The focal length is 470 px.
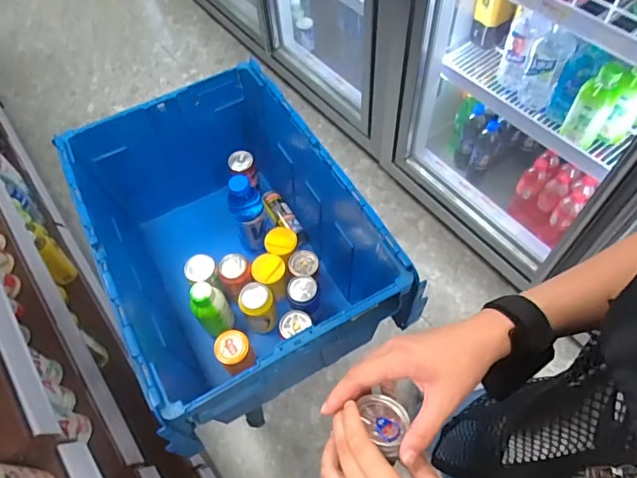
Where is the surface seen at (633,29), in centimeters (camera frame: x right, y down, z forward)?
(56.5, -37.4, 84.7)

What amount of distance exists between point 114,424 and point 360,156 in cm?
118.7

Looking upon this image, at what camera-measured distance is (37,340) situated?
95.0 centimetres

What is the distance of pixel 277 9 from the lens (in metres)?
1.749

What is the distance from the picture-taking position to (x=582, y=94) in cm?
98.4

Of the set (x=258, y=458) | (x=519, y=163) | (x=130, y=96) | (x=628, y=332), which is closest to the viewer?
(x=628, y=332)

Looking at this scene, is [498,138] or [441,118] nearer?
[498,138]

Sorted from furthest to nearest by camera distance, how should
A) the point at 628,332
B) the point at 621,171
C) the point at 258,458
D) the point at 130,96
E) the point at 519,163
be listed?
the point at 130,96 → the point at 519,163 → the point at 258,458 → the point at 621,171 → the point at 628,332

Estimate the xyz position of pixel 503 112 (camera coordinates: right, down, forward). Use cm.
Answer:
(46.3, -31.5, 118.4)

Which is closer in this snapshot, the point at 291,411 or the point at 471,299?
the point at 291,411

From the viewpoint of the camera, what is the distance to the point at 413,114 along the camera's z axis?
148.7 centimetres

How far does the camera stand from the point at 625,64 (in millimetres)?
903

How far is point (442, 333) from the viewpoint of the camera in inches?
15.91

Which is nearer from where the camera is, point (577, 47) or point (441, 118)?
point (577, 47)

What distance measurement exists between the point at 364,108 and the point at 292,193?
587 mm

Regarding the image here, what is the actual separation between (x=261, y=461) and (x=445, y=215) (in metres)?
0.888

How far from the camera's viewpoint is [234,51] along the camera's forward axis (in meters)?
2.082

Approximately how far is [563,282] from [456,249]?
1166 mm

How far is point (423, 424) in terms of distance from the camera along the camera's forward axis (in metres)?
0.376

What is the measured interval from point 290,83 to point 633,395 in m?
1.765

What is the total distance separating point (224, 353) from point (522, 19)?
3.145ft

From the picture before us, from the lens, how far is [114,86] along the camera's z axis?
200.3cm

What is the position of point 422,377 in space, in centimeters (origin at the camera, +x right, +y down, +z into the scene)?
(8.4, 11.2, 38.3)
